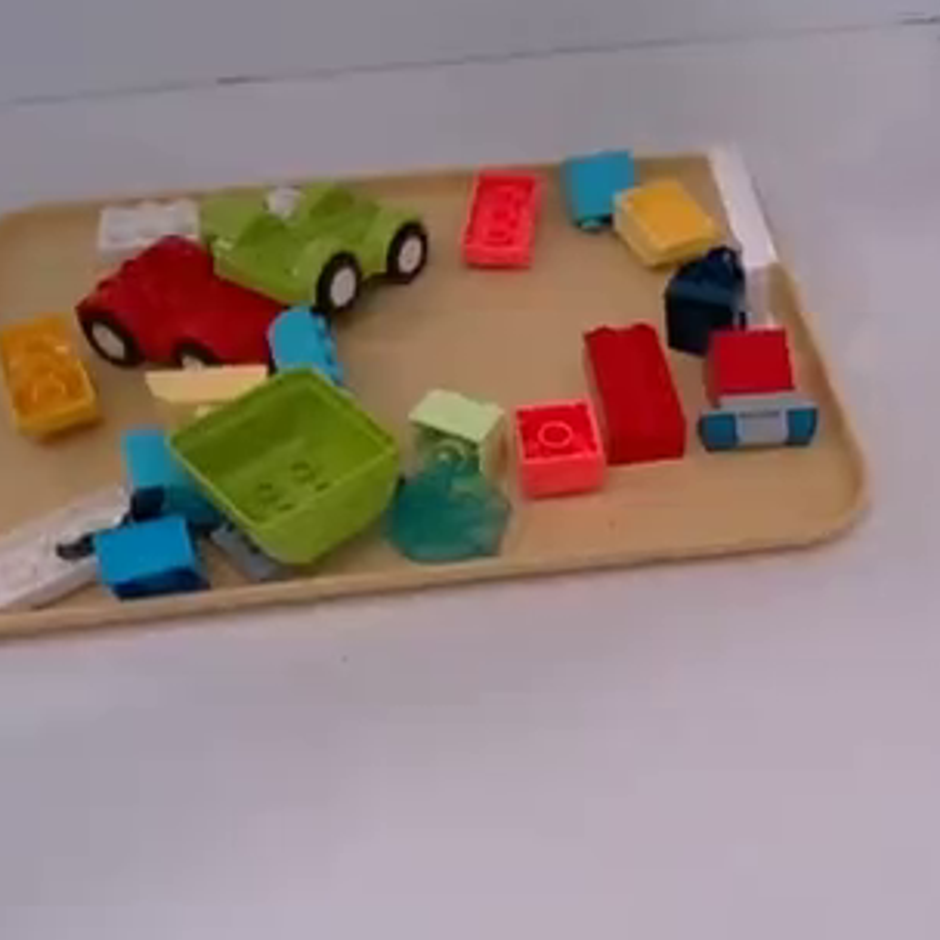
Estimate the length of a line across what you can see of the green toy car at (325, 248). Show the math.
True size ≈ 9.6 cm
Edge pixels: (208, 248), (425, 248)
Apparent size = 425 - 208 = 217 px
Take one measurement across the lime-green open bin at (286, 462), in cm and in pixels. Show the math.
True size ≈ 7.0 cm
Edge pixels: (242, 398), (357, 535)
Apparent size = √((357 - 242)² + (535 - 398)²) = 179 px
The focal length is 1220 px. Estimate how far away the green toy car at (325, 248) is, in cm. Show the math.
Depth = focal length · true size / apparent size = 1220 · 9.6 / 217 = 54.0 cm
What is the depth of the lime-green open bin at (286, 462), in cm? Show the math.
Depth = focal length · true size / apparent size = 1220 · 7.0 / 179 = 47.7 cm
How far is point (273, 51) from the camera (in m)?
0.69
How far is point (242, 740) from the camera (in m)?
0.42
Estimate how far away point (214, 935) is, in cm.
37.5
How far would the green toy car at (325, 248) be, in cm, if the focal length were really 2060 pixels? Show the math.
Depth = focal length · true size / apparent size = 2060 · 9.6 / 217 = 91.1 cm
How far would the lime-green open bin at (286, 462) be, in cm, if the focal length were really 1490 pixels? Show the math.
Depth = focal length · true size / apparent size = 1490 · 7.0 / 179 = 58.3 cm
